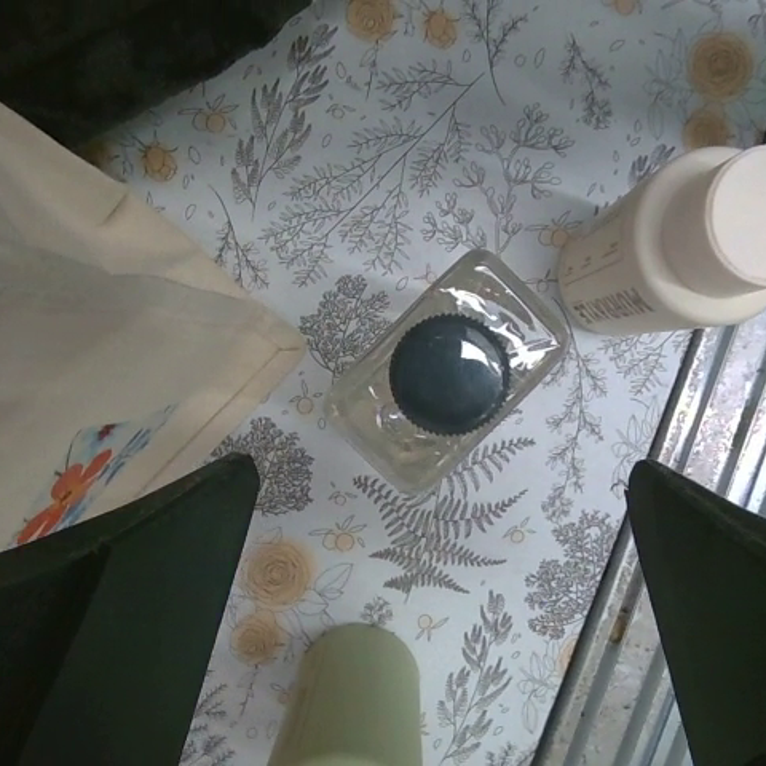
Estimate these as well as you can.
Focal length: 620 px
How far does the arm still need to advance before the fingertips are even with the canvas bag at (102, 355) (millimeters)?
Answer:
~50 mm
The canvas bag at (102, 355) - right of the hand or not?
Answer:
no
